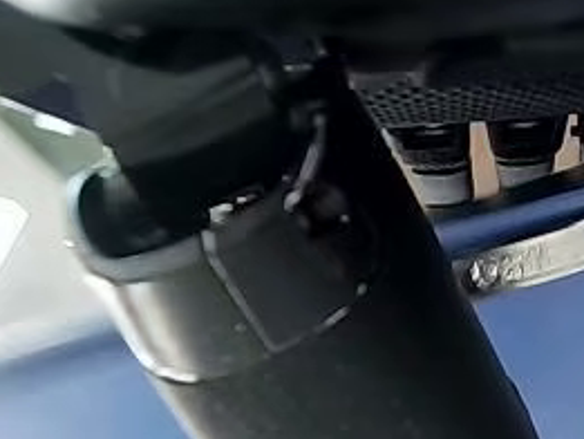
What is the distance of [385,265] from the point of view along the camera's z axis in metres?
0.06

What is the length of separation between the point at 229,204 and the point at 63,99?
0.056 ft

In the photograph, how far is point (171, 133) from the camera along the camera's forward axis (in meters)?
0.06

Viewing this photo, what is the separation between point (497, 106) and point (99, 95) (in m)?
0.04

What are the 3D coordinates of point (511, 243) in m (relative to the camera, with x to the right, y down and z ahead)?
(0.035, 0.003, 0.106)

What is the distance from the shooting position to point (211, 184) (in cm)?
6.0

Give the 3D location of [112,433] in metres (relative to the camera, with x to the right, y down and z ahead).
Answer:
(-0.034, 0.042, 0.142)

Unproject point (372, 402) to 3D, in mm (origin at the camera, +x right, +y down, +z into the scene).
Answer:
(7, 17, 61)

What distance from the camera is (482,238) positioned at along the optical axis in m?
0.11

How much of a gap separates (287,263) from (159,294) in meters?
0.01

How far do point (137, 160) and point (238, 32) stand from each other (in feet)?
0.04

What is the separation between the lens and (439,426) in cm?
6.3

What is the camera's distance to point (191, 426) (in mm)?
68

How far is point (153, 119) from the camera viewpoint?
60 millimetres

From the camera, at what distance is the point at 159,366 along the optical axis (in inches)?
2.51

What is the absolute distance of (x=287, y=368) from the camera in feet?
0.20
